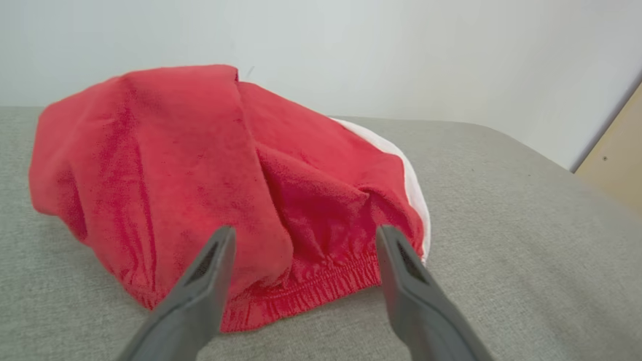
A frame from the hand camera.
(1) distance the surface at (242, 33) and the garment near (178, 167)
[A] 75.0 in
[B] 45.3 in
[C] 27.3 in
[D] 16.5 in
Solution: [D] 16.5 in
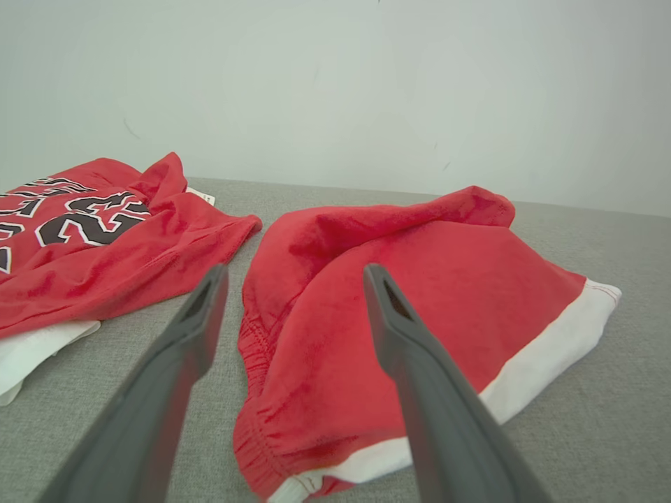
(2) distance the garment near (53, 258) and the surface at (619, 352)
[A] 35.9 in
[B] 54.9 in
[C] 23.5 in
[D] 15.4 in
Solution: [D] 15.4 in
